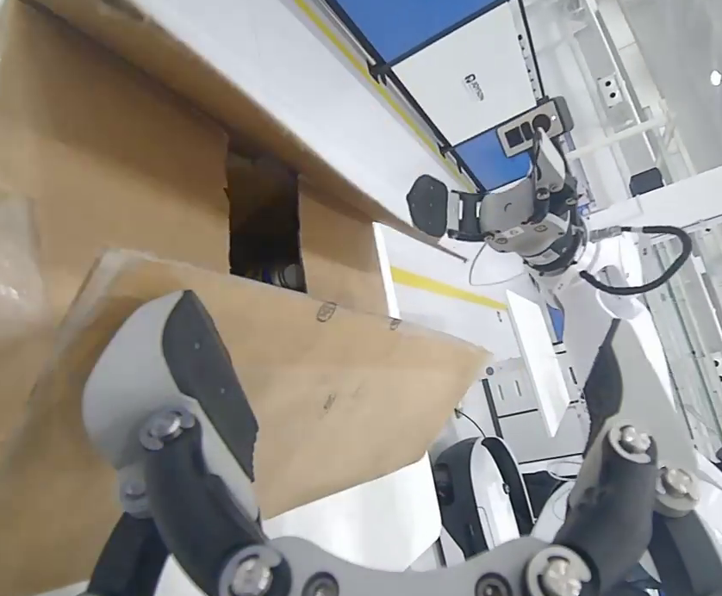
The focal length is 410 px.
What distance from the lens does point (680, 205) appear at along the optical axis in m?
6.007

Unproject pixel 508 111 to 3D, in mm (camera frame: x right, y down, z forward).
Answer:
(1422, -1807, 3842)

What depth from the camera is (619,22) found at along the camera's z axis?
7.540 meters

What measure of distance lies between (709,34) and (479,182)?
20.687ft

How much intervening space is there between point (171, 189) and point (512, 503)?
2162 millimetres

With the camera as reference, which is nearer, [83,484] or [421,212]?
[83,484]

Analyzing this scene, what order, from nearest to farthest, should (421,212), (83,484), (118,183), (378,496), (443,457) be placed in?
(83,484), (118,183), (421,212), (378,496), (443,457)

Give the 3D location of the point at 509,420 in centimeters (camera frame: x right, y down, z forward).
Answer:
(112.0, 92.9, 298.8)

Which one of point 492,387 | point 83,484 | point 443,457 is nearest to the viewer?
point 83,484

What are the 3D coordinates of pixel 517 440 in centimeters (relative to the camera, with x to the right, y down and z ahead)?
(116.1, 106.4, 293.4)

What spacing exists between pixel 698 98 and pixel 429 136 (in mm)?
6714

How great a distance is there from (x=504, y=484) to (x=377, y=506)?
163.9 centimetres

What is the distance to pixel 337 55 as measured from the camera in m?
2.637

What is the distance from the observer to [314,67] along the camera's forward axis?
90.28 inches

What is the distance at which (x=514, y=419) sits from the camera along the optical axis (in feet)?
9.749

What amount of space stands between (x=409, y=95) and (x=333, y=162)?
1675 mm

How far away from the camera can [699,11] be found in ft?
22.349

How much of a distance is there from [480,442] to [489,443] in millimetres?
80

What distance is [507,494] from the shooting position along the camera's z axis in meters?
1.902

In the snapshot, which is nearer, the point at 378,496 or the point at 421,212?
the point at 421,212

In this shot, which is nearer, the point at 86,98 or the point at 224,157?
the point at 86,98

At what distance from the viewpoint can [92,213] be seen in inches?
7.59

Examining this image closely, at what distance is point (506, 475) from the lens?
6.458 feet
